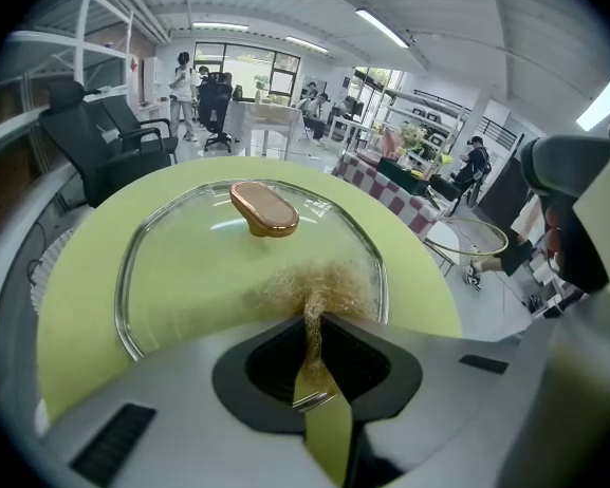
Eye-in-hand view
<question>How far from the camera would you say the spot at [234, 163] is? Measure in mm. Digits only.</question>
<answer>312</answer>
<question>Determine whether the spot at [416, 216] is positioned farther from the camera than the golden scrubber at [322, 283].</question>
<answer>Yes</answer>
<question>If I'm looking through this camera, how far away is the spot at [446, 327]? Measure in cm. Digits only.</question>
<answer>15.8</answer>
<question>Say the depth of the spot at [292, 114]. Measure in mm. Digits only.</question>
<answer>1424</answer>
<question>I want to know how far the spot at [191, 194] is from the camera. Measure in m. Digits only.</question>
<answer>0.213</answer>
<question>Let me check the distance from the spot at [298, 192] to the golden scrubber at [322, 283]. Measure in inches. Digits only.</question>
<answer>8.1</answer>
